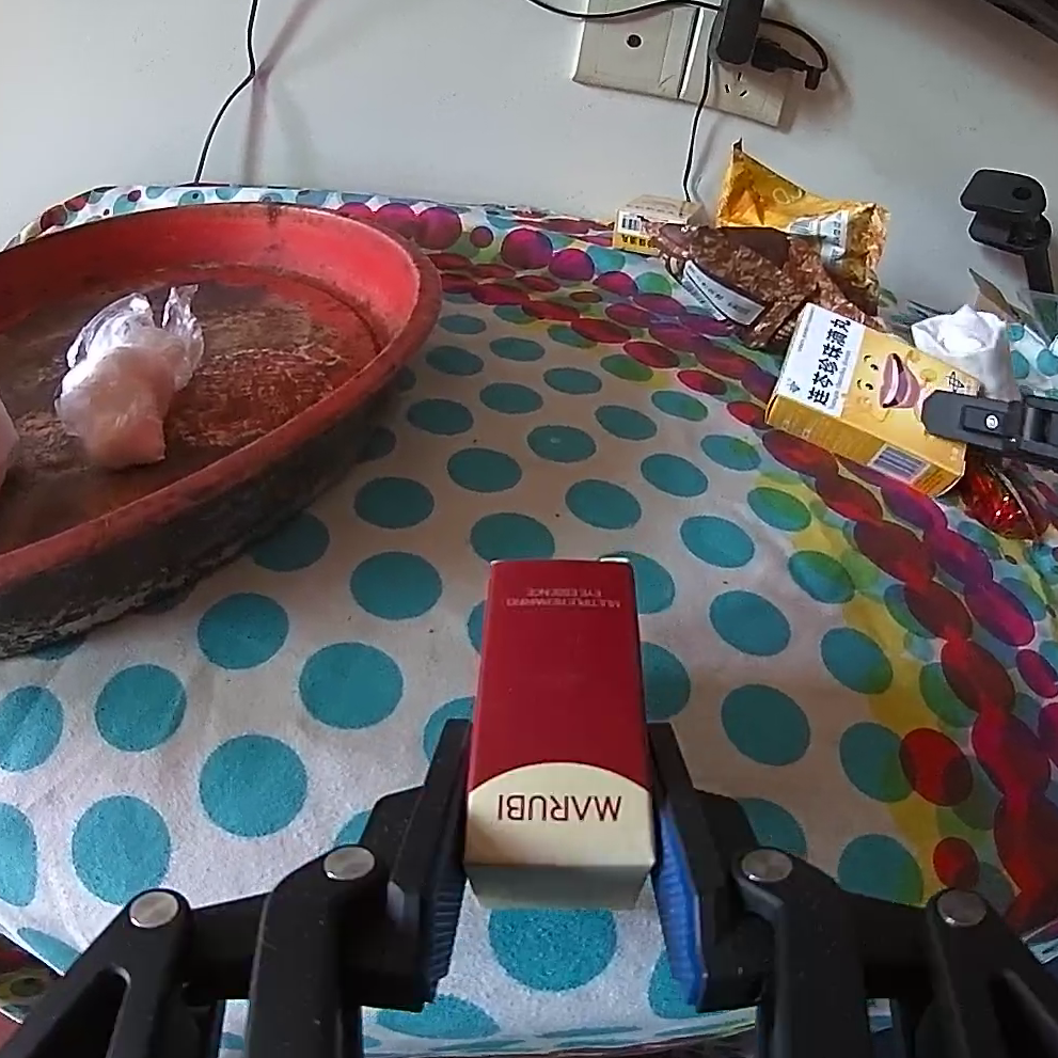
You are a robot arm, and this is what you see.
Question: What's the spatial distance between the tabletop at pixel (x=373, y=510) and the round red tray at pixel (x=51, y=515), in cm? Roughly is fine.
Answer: Measured in 3D, the distance from the tabletop at pixel (x=373, y=510) to the round red tray at pixel (x=51, y=515) is 11 centimetres.

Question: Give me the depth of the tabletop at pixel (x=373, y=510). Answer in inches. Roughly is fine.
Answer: The tabletop at pixel (x=373, y=510) lies at roughly 8 inches from the camera.

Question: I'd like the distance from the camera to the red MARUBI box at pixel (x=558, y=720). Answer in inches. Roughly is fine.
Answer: The red MARUBI box at pixel (x=558, y=720) appears at a camera distance of 4 inches.

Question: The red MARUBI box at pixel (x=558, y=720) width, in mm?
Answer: The real width of the red MARUBI box at pixel (x=558, y=720) is roughly 28 millimetres.

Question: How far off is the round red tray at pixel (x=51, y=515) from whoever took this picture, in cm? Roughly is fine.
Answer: The round red tray at pixel (x=51, y=515) lies at roughly 16 centimetres from the camera.

